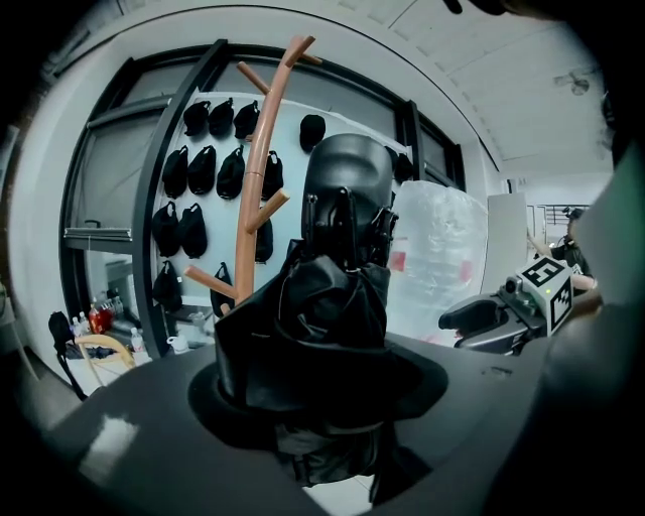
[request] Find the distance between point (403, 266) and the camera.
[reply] Approx. 40 cm
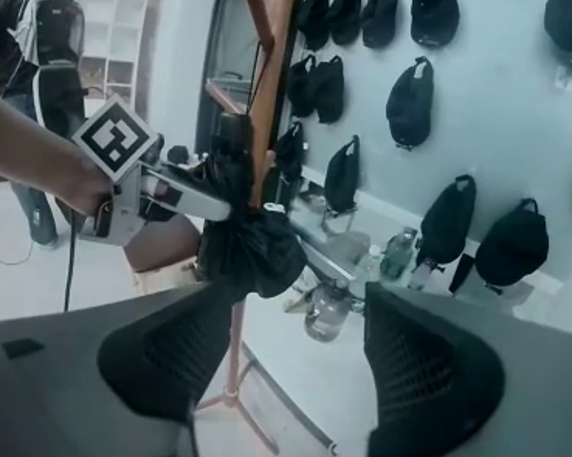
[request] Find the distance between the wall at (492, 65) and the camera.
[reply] Approx. 39 cm
